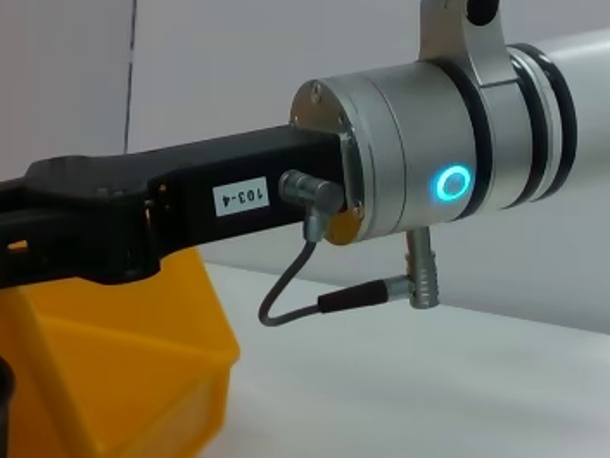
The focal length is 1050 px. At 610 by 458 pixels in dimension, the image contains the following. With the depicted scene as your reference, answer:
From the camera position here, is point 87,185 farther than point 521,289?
No

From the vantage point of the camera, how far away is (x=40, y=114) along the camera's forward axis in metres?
0.71

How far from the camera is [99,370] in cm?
49.1

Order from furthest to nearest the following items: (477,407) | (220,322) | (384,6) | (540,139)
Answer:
(384,6)
(477,407)
(220,322)
(540,139)

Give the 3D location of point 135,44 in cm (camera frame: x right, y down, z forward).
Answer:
(-13.2, -14.4, 82.1)

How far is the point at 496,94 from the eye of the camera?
340 mm

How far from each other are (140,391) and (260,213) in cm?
19.5

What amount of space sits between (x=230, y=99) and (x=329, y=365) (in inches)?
10.13

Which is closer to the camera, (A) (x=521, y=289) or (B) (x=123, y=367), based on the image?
(B) (x=123, y=367)

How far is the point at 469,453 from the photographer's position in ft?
1.80

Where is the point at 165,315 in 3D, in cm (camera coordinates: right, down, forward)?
(-6.5, 4.0, 48.3)

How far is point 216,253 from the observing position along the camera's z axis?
33.37 inches

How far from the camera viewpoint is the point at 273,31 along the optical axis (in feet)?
2.62

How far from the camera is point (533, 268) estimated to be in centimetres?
79.6

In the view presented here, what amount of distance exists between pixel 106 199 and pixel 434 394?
36.4 centimetres

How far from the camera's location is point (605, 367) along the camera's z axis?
0.70m

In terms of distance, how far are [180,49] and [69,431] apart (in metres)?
0.51

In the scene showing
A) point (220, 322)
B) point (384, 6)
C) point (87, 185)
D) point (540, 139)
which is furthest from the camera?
point (384, 6)

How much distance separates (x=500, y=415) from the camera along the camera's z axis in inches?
23.73

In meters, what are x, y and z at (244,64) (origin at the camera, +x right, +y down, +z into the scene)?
(-0.046, -0.126, 0.807)

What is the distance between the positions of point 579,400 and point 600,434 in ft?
0.16

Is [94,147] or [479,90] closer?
[479,90]

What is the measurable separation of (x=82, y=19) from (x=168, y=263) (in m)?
0.32
